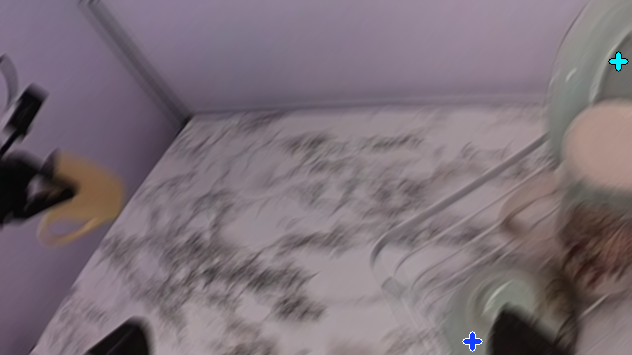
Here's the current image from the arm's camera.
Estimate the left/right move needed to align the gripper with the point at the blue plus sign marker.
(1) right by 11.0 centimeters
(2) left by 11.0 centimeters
(1) right by 11.0 centimeters
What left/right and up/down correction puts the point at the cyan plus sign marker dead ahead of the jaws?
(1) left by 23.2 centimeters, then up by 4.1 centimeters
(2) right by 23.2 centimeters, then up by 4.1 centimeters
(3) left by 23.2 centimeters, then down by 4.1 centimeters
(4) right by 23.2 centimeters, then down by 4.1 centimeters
(2) right by 23.2 centimeters, then up by 4.1 centimeters
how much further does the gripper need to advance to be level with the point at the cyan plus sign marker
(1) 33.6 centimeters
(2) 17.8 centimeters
(2) 17.8 centimeters
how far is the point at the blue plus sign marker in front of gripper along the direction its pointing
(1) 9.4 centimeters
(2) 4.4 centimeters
(1) 9.4 centimeters
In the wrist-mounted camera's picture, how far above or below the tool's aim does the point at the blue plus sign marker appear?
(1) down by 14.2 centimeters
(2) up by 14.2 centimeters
(1) down by 14.2 centimeters
